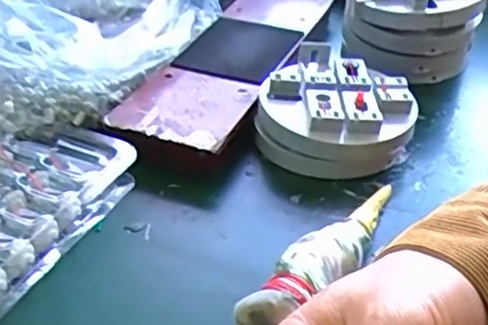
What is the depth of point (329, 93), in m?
0.404
